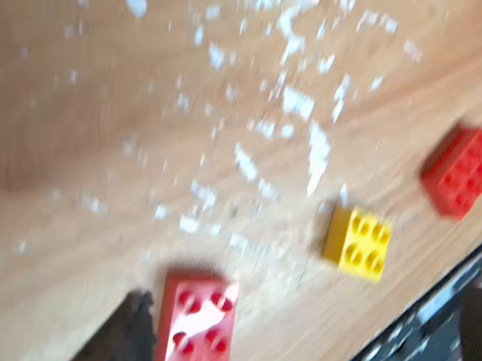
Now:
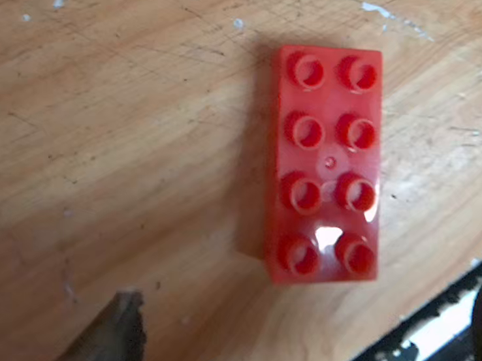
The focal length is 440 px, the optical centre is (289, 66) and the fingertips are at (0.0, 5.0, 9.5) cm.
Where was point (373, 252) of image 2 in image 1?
out of view
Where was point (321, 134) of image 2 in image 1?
[194, 345]
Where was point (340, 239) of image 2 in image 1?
out of view
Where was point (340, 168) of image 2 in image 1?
out of view
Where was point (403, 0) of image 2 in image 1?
[257, 235]
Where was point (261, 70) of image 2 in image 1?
[159, 288]
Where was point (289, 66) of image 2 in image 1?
[179, 300]
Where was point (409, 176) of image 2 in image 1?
[247, 359]
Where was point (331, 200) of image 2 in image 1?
out of view
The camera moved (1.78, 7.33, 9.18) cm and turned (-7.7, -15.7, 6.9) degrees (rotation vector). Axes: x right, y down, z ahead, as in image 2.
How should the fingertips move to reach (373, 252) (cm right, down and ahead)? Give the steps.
In image 1: out of view, so can't triangulate
Estimated depth ≈ 12.3 cm
Right of the camera ≈ 2.3 cm
Down from the camera ≈ 4.9 cm
From the fingertips = (right, down, depth) − fingertips = (2.3, 4.9, 12.3) − (0.0, 5.0, 9.5) = (2.3, -0.1, 2.8) cm
Between the fingers? no
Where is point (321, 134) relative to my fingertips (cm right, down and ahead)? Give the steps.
In image 1: (194, 345)
Lens distortion: small, but non-square pixels can throw off triangulation
Estimated depth ≈ 12.2 cm
Right of the camera = (x − centre x) × depth ÷ focal length = (321 − 289) × 12.2 ÷ 440 = 0.9 cm
Down from the camera = (y − centre y) × depth ÷ focal length = (134 − 66) × 12.2 ÷ 440 = 1.9 cm
From the fingertips = (right, down, depth) − fingertips = (0.9, 1.9, 12.2) − (0.0, 5.0, 9.5) = (0.9, -3.1, 2.7) cm
Between the fingers? no
